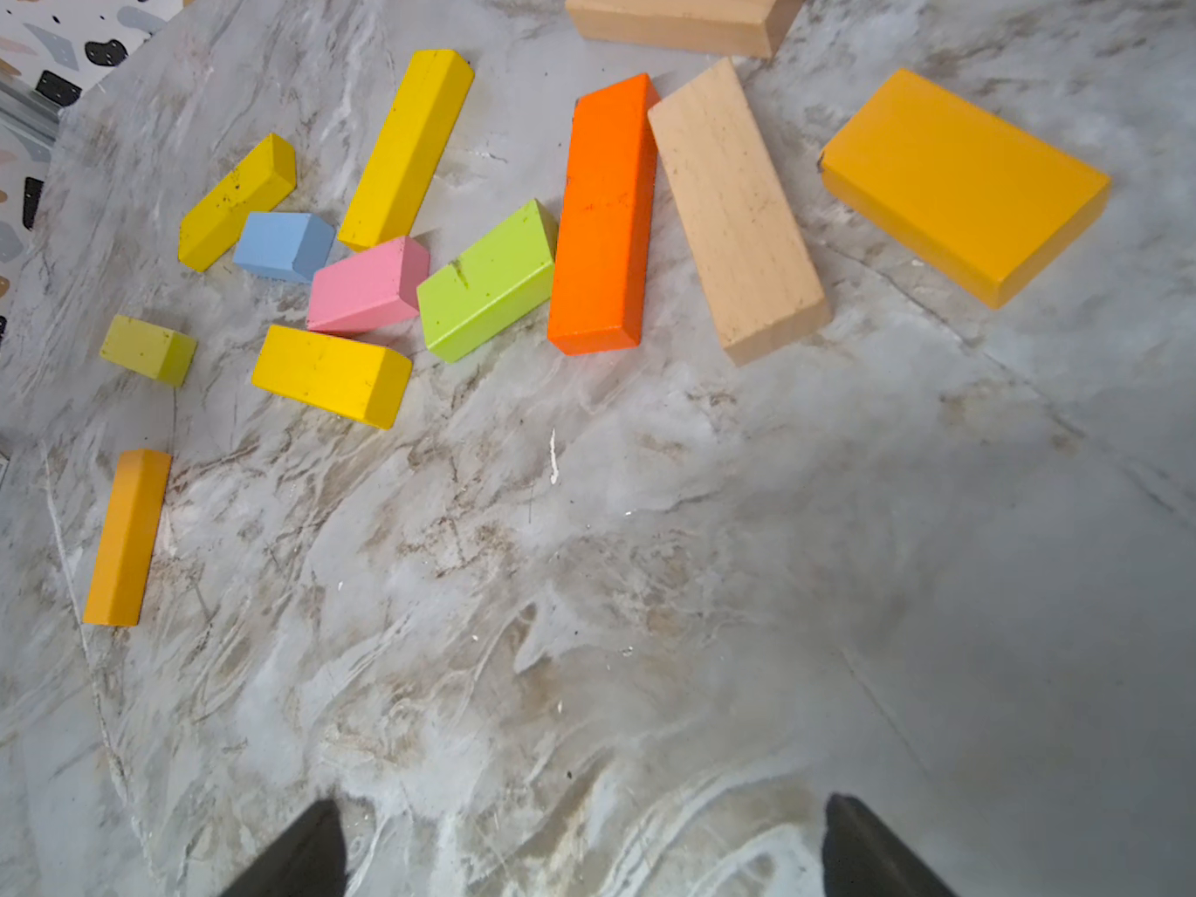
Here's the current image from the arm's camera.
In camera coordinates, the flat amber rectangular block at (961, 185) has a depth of 14cm.
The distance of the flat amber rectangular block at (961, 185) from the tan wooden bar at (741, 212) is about 5cm.
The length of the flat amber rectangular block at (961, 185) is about 6cm.
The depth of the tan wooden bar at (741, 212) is 17cm.
